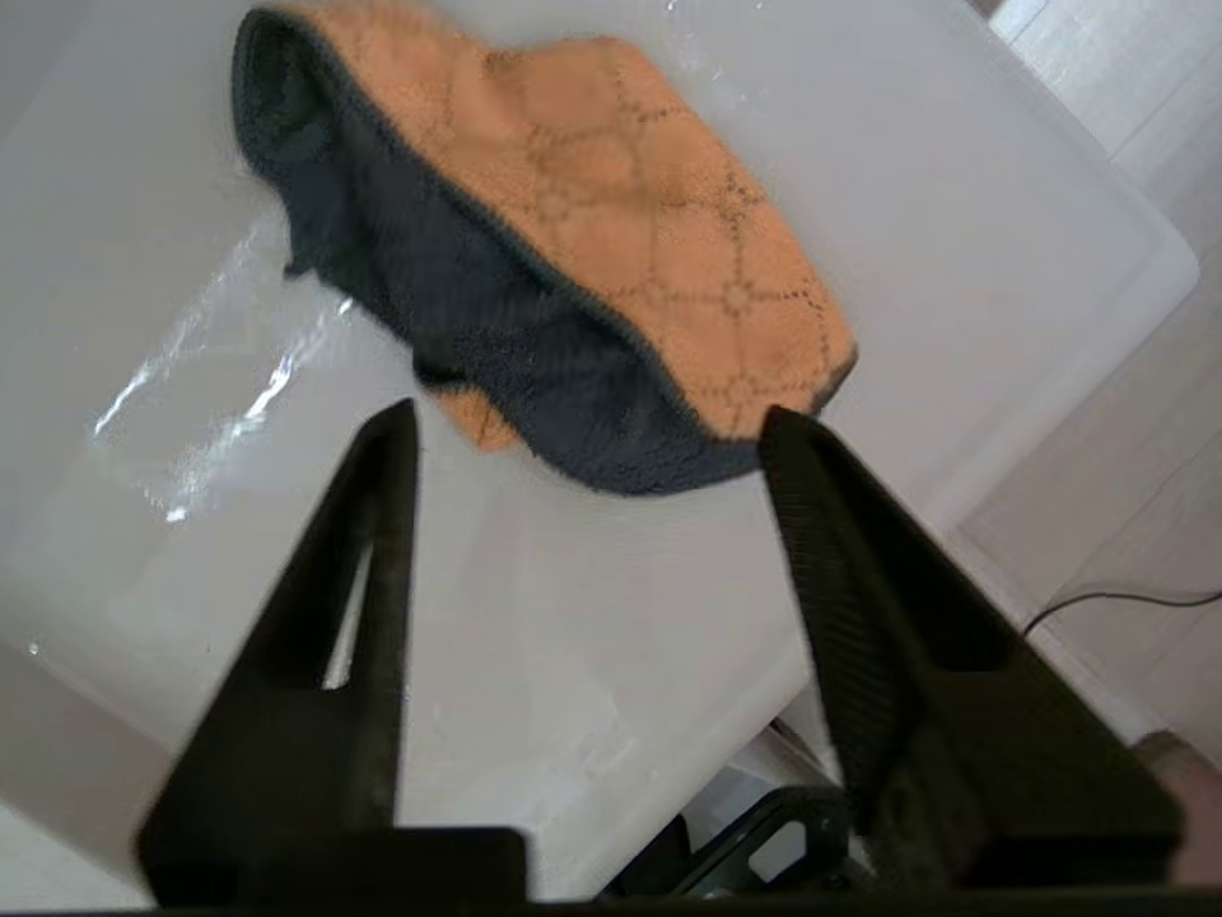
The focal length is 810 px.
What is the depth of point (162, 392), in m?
0.281
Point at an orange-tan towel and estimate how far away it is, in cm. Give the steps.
Position in the image: (527, 208)
Endpoints: (410, 344), (660, 74)
Span in the image = sqrt((660 - 410)^2 + (344 - 74)^2) = 368 px
Actual span: about 11.3 cm
Distance = focal length * actual span / span in the image = 810 * 11.3 / 368 = 24.9 cm
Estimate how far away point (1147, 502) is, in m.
1.148
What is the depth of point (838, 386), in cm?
26.4
